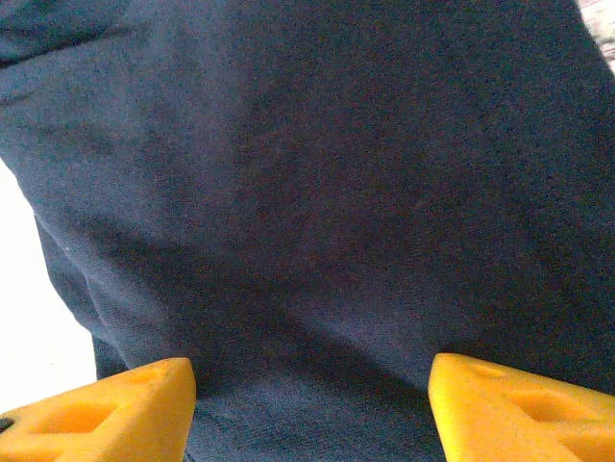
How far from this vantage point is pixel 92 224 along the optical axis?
0.134 m

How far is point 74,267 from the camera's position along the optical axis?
14.1cm

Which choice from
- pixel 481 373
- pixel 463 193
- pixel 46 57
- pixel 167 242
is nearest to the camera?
pixel 481 373

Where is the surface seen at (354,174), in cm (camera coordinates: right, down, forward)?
(1.3, -1.7, 11.3)

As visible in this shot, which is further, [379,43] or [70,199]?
[70,199]

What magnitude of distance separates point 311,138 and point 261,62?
3.0 cm

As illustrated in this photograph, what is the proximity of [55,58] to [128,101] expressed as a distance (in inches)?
1.70

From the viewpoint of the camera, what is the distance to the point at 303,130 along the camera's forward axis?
11.8cm

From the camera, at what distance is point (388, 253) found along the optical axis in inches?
4.21

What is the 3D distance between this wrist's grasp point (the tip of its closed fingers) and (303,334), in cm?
2.1

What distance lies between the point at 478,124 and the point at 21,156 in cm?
16.8

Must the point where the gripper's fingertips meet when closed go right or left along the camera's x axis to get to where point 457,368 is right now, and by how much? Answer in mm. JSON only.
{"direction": "right", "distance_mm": 31}

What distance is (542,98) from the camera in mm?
101

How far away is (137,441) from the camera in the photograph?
65 millimetres

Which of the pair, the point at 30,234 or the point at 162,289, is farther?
the point at 30,234

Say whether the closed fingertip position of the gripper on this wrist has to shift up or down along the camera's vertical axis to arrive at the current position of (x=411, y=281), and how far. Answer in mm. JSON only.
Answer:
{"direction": "up", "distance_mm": 22}

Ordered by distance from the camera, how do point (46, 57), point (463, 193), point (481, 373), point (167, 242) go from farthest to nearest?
point (46, 57) → point (167, 242) → point (463, 193) → point (481, 373)

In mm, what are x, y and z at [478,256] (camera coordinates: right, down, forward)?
(45, 7, 101)

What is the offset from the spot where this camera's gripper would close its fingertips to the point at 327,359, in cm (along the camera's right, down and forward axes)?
(0.4, 0.2, 1.6)

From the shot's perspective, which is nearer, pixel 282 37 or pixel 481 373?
pixel 481 373

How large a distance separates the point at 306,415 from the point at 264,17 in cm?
12.3

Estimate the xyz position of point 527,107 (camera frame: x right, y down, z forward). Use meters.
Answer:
(0.059, -0.034, 0.101)

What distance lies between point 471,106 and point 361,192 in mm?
39

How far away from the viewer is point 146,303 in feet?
0.398

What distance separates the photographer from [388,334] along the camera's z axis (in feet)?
0.338

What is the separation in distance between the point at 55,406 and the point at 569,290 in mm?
118

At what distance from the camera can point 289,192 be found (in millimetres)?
119
